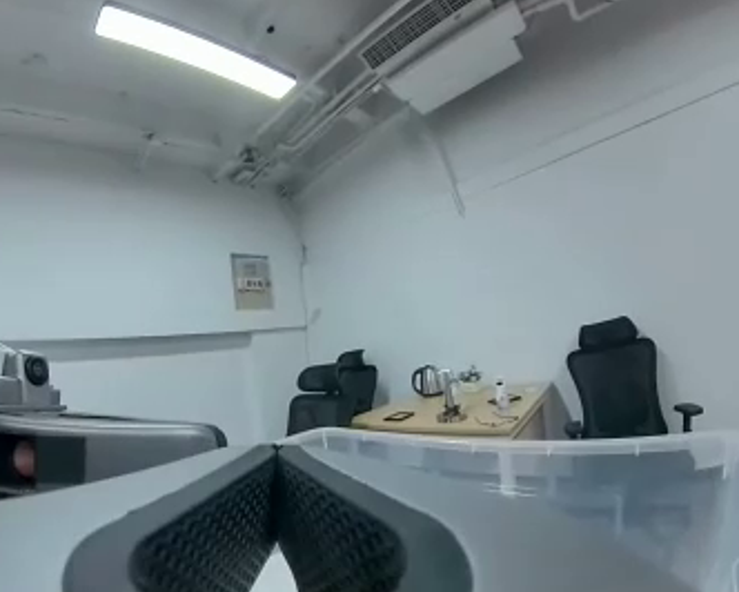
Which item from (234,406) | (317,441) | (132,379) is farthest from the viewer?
(234,406)

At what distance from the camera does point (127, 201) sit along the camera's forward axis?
2.120 m

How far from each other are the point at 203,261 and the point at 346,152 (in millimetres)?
1669

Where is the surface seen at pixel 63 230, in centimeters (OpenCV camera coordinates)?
(-211.6, -44.5, 170.3)

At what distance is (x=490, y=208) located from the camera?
7.957 feet

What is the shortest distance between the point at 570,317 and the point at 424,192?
1418 millimetres

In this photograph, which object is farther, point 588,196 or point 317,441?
point 588,196

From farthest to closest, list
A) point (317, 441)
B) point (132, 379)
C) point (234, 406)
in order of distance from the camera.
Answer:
point (234, 406) → point (132, 379) → point (317, 441)

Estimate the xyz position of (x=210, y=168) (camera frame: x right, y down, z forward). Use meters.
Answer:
(-1.455, -1.211, 2.760)

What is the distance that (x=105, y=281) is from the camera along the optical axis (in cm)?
192.0

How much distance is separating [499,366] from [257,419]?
6.601 feet

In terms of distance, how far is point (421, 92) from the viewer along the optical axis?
2.217 metres

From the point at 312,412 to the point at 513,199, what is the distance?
194.7cm

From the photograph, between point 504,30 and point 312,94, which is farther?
point 312,94

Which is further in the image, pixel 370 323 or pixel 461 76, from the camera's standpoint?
pixel 370 323

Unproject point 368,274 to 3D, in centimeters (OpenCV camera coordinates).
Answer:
(-0.7, -18.7, 303.8)

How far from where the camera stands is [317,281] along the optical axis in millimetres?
3381

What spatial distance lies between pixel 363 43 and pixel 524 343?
88.42 inches

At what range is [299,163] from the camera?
326.3 centimetres

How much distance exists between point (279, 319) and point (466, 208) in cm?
191.5

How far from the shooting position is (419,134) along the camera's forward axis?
106.86 inches

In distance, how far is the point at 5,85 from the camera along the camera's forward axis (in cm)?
112.1

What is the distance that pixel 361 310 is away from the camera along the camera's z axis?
3066mm
